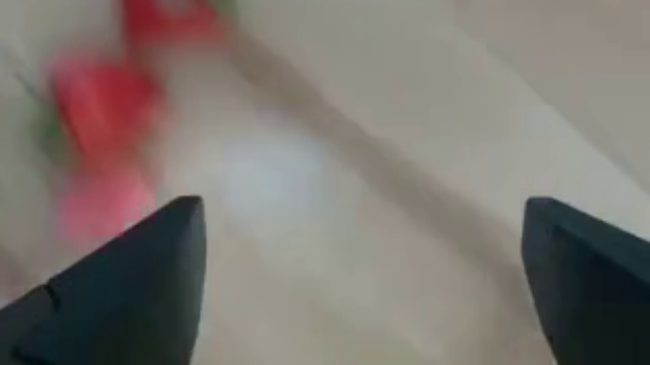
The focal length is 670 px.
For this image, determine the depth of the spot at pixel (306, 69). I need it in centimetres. ~20.7 centimetres
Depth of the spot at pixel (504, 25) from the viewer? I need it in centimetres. ~20.1 centimetres
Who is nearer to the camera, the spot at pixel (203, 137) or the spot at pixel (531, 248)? the spot at pixel (531, 248)
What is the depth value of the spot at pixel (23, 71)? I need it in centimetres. ~21.1 centimetres
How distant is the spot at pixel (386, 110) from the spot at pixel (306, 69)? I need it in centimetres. ~2.8 centimetres
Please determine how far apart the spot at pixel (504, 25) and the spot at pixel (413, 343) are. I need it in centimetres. ~10.7 centimetres
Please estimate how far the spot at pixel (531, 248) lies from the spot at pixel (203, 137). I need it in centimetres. ~13.1 centimetres
